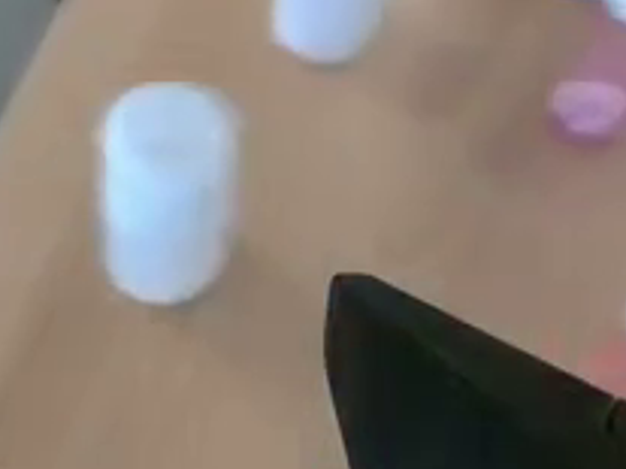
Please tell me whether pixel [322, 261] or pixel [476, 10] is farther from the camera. pixel [476, 10]
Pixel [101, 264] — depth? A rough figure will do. ~270mm
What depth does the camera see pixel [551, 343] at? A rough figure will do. ~278mm
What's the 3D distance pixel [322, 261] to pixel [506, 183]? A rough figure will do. ~59mm
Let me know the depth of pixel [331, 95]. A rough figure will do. ~309mm
